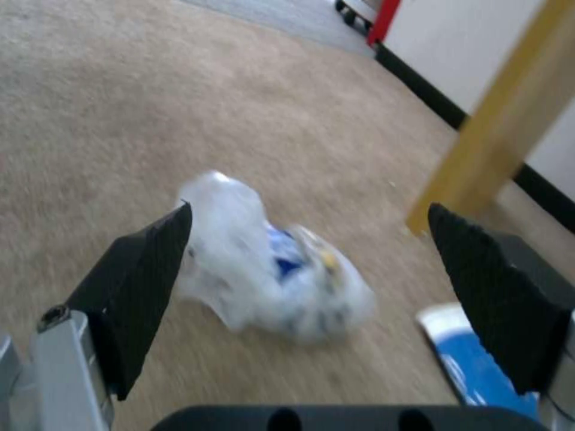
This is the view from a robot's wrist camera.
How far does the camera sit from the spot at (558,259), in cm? 59.2 cm.
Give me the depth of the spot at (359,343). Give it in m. 0.232 m.
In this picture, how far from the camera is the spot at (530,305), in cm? 7.6 cm.
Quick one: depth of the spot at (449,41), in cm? 92.1 cm.
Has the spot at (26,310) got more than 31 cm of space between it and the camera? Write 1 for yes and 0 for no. 0
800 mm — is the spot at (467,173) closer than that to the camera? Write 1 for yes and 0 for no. 1
